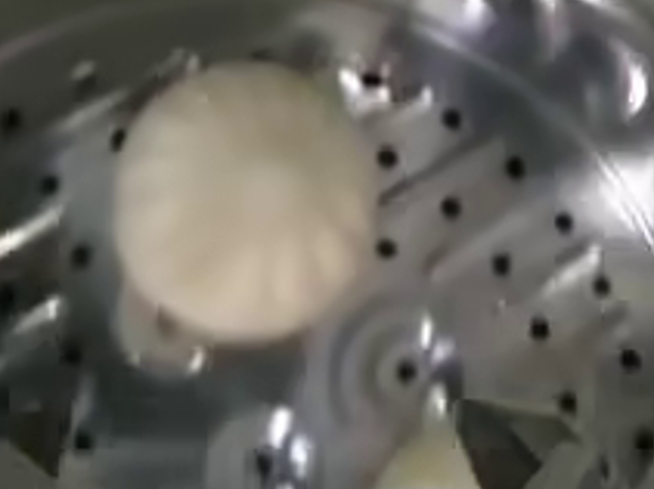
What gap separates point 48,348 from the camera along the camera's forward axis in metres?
0.289

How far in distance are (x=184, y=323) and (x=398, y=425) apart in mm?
75

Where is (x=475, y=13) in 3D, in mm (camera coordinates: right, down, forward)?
(41, -65, 287)

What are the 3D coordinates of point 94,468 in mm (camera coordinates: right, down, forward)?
(-68, 65, 292)

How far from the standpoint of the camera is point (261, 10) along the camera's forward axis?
0.297 meters

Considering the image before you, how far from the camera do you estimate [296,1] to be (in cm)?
29.7

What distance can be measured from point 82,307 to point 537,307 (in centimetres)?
13.6

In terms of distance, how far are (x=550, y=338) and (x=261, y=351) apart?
87 millimetres

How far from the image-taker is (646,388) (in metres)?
0.315

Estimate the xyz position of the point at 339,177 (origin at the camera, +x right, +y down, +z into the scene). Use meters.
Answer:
(0.002, -0.018, 0.266)

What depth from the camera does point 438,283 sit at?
0.311 metres

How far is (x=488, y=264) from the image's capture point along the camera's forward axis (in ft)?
1.030

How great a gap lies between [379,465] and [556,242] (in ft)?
0.279

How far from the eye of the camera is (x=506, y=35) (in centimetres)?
28.9

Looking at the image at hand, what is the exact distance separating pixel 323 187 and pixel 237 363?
0.220ft

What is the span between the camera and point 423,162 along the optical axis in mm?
312

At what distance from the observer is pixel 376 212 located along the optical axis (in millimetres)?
281

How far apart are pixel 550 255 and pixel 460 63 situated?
6.4 centimetres
